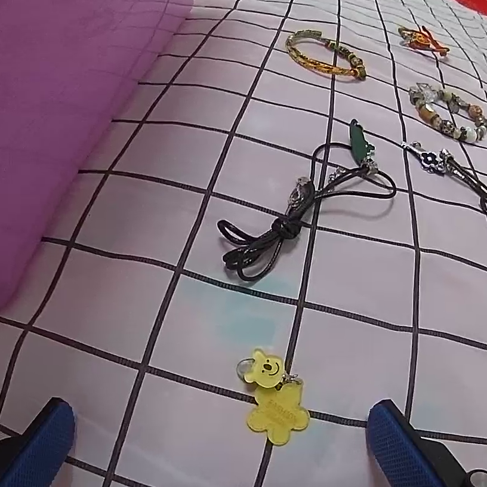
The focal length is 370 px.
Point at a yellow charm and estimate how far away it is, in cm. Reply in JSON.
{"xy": [279, 412], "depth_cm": 11.4}
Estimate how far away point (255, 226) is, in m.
0.14
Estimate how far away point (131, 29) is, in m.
0.15
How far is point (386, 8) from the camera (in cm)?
29.7
